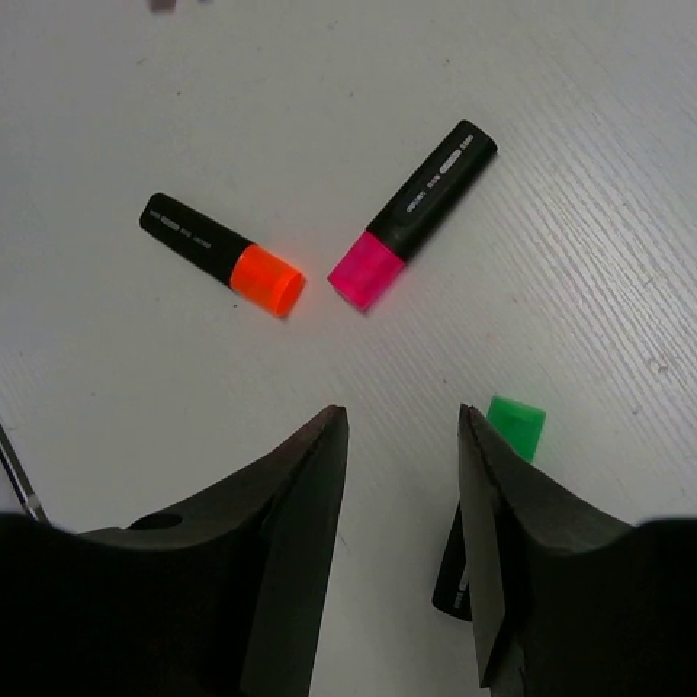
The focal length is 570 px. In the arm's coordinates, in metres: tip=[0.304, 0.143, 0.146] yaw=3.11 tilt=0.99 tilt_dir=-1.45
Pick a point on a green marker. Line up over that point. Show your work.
Green marker: at (516, 430)
Spot straight below the gripper: (475, 414)
Gap right in the picture ≈ 0.020 m
Gap up in the picture ≈ -0.007 m
Picture right, in the arm's axes = (cos(yaw), sin(yaw)) = (cos(3.11), sin(3.11)) = (-1.000, 0.032)
Picture up, in the arm's axes = (-sin(yaw), cos(yaw)) = (-0.032, -1.000)
Move = gap right × picture right + gap up × picture up = 0.020 × (-1.000, 0.032) + (-0.007) × (-0.032, -1.000) = (-0.020, 0.008) m
Goal = tip + move = (0.304, 0.143) + (-0.020, 0.008) = (0.284, 0.151) m
Length of the move = √((-0.020)² + 0.008²) = 0.022 m
Lined up already (within 0.02 m)? 0.022 ≥ 0.02, so no
